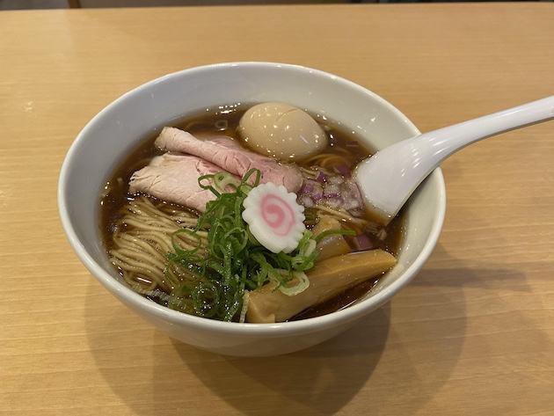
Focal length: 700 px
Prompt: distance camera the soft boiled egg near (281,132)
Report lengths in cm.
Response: 40.2 centimeters

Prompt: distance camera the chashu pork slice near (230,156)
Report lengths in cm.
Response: 38.4 centimeters

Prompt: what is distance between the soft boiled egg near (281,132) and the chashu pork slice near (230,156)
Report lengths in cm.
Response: 3.7 centimeters

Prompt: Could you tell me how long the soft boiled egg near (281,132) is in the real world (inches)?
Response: 2.0 inches

